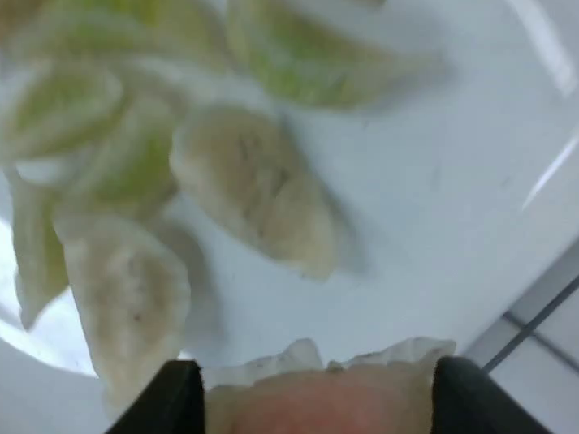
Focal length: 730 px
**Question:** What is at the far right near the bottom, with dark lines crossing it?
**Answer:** It's a light surface that looks tiled.

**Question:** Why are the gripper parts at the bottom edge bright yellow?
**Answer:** They're black, not yellow.

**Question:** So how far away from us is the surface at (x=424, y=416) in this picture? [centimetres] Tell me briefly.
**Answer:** 11.4 cm from the camera.

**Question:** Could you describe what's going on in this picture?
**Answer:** Several pale and greenish pieces that look like dumplings sit on a shiny white plate, mostly towards the upper left. At the bottom, dark gripper parts sit on either side of a pale, ragged-edged thing with a pinkish area. A light surface with dark lines shows at the lower right, and the view is rather blurry.

